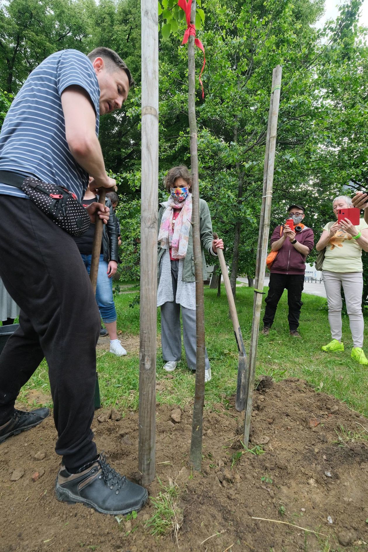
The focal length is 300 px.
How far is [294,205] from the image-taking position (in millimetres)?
4902

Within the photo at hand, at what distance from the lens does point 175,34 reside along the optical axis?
388cm

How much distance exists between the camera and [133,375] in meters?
3.07

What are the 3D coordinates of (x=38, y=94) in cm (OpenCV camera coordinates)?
(-63, -79, 131)

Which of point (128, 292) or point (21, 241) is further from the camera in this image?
point (128, 292)

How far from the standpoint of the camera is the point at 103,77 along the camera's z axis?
152cm

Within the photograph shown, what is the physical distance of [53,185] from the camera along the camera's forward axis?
1292 millimetres

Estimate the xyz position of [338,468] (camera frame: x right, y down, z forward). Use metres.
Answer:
(0.87, 1.08, 1.70)

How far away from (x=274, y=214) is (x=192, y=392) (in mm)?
5367

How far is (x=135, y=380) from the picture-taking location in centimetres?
293

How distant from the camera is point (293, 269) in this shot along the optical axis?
4789mm

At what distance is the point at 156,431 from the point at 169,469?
1.40 ft

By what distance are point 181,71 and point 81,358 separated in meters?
6.63

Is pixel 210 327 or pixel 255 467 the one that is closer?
pixel 255 467

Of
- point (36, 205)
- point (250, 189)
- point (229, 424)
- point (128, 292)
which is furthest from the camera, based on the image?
point (128, 292)

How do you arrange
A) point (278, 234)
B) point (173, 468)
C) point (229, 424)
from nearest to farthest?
point (173, 468) < point (229, 424) < point (278, 234)

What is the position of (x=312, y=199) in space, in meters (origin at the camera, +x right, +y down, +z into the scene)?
(2.91, -1.73, 6.81)

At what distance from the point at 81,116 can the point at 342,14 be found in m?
6.73

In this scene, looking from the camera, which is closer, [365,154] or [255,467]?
[255,467]

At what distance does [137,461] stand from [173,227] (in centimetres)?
213

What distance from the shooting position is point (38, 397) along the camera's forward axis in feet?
8.57

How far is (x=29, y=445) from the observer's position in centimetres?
183

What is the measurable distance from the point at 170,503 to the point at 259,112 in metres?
5.68
